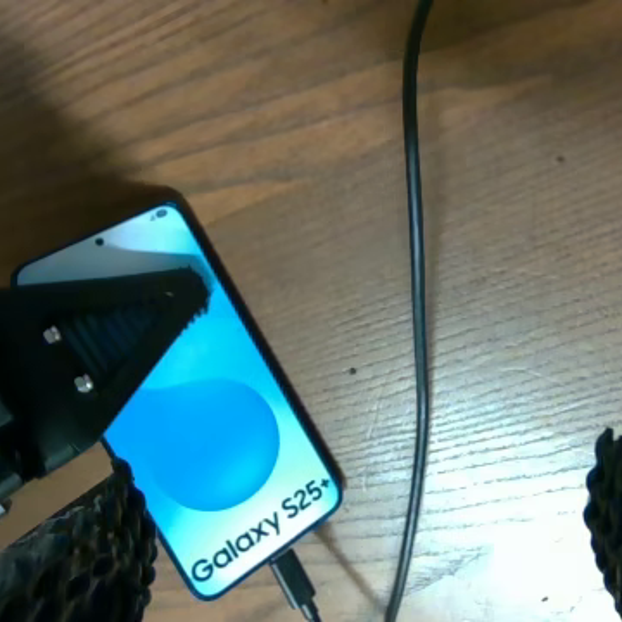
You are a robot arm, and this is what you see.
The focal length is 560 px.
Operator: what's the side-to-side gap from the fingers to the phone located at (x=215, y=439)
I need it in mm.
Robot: 62 to the left
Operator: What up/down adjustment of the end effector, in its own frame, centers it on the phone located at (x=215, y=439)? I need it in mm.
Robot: 87 down
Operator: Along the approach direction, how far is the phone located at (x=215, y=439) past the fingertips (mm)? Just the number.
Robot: 133
